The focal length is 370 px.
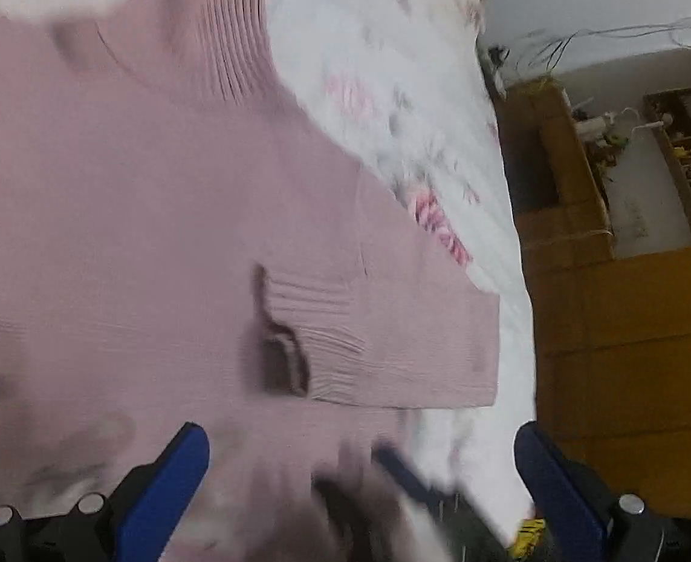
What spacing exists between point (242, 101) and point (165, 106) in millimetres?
61

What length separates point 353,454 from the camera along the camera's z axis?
0.223m

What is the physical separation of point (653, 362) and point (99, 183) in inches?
65.84

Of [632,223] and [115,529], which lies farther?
[632,223]

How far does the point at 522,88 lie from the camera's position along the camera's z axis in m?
1.789

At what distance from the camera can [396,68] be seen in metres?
0.430

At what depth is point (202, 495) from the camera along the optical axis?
0.144 metres

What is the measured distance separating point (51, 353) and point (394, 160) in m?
0.331

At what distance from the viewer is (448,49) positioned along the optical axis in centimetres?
70.0

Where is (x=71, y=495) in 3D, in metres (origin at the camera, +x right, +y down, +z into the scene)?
(-0.113, 0.081, 0.100)

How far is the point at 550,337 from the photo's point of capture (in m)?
1.412

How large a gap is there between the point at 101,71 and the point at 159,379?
0.174m

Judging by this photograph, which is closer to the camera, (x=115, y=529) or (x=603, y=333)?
(x=115, y=529)

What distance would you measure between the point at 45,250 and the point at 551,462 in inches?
7.87

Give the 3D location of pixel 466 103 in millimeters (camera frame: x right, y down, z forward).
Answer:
(240, -369, 674)

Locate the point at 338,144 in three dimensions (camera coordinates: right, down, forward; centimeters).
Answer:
(-0.6, -11.4, 29.5)

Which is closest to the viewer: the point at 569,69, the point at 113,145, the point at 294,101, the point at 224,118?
the point at 113,145

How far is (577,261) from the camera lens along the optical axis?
1420mm

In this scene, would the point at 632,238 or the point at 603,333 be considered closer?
the point at 603,333

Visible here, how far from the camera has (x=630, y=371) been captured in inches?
44.83

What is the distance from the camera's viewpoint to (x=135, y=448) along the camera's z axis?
13.0cm

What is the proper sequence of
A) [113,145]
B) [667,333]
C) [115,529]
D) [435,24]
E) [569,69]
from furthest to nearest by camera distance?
[569,69] → [667,333] → [435,24] → [113,145] → [115,529]

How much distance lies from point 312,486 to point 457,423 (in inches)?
7.90
